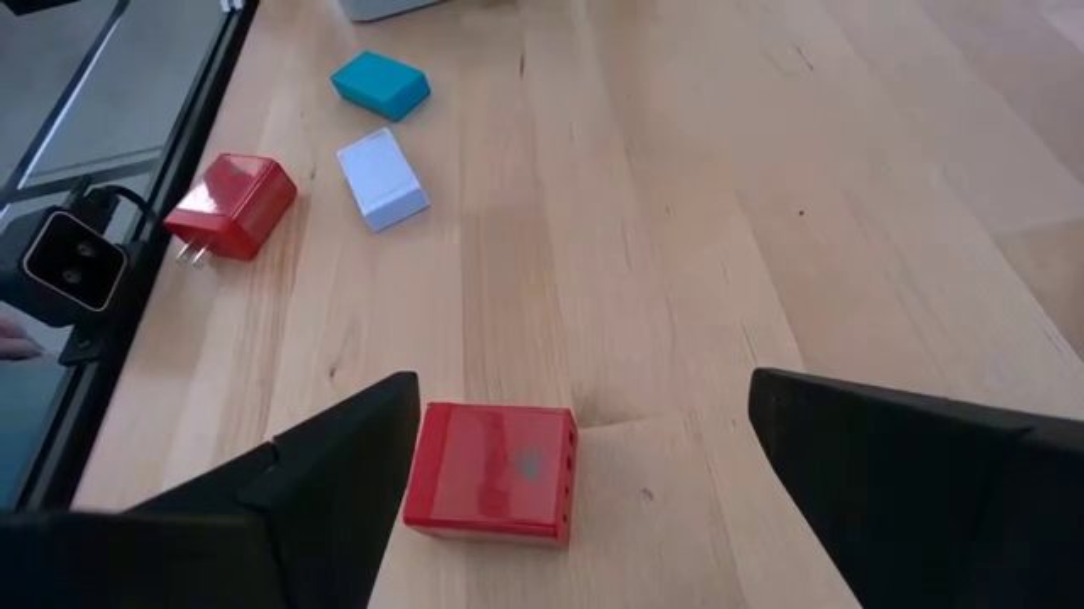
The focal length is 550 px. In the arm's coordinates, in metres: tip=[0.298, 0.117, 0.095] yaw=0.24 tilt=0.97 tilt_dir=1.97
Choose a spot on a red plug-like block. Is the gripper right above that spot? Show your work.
Red plug-like block: pixel (495, 455)
Where the gripper would land: (635, 522)
Gap right in the picture: about -0.046 m
Gap up in the picture: about 0.018 m
Picture right, in the arm's axes = (cos(yaw), sin(yaw)) = (cos(0.24), sin(0.24)) = (0.971, 0.238)
Picture up, in the arm's axes = (-sin(yaw), cos(yaw)) = (-0.238, 0.971)
Move = gap right * picture right + gap up * picture up = -0.046 * (0.971, 0.238) + 0.018 * (-0.238, 0.971) = (-0.049, 0.007) m
New position = tip + move = (0.298, 0.117) + (-0.049, 0.007) = (0.249, 0.124) m
Length of the move = sqrt((-0.049)^2 + 0.007^2) = 0.049 m
Lined up (within 0.02 m)? 0.049 >= 0.02, so no
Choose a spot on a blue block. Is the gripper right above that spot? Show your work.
Blue block: pixel (385, 85)
Where the gripper would land: (635, 522)
Gap right in the picture: about -0.136 m
Gap up in the picture: about 0.270 m
Picture right, in the arm's axes = (cos(yaw), sin(yaw)) = (cos(0.24), sin(0.24)) = (0.971, 0.238)
Picture up, in the arm's axes = (-sin(yaw), cos(yaw)) = (-0.238, 0.971)
Move = gap right * picture right + gap up * picture up = -0.136 * (0.971, 0.238) + 0.270 * (-0.238, 0.971) = (-0.196, 0.230) m
New position = tip + move = (0.298, 0.117) + (-0.196, 0.230) = (0.102, 0.347) m
Length of the move = sqrt((-0.196)^2 + 0.230^2) = 0.302 m
Lined up (within 0.02 m)? 0.302 >= 0.02, so no
